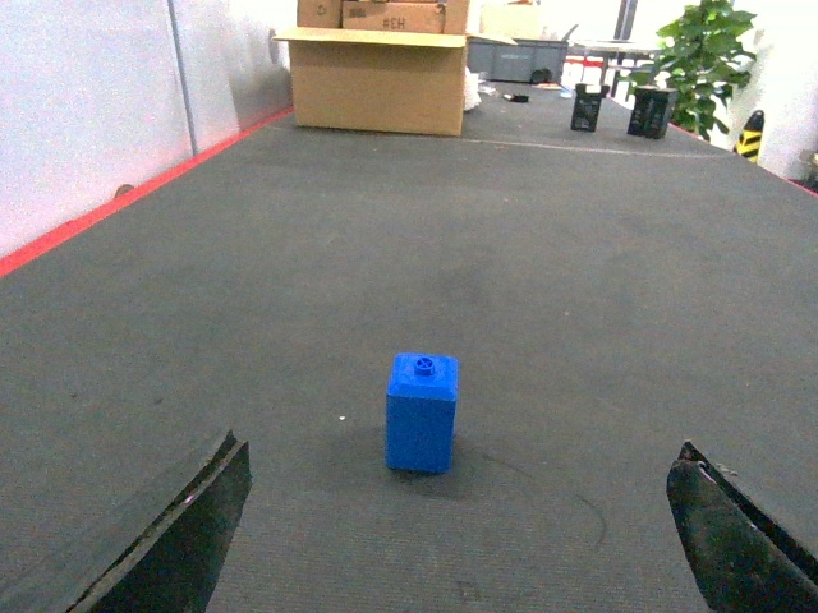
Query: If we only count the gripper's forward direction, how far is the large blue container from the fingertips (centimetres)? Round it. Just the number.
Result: 18
